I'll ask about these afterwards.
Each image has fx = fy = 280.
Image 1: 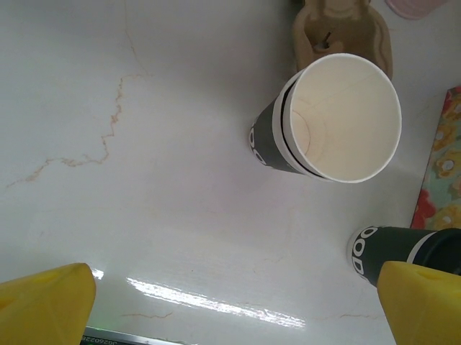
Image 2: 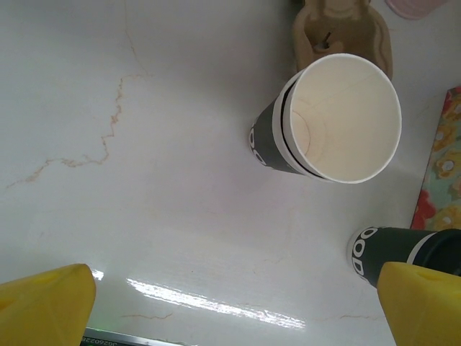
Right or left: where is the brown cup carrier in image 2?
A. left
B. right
B
